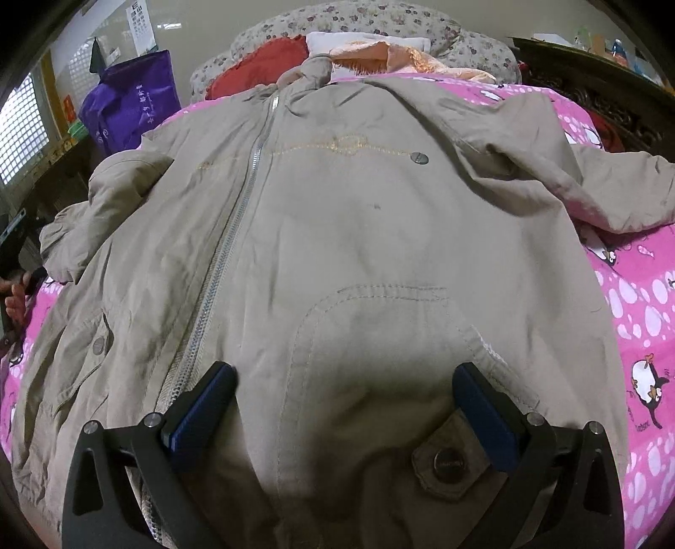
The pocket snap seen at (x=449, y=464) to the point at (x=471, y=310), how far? about 2.9 inches
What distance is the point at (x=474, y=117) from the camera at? about 7.5 inches
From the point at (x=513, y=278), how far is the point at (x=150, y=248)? about 10.0 inches
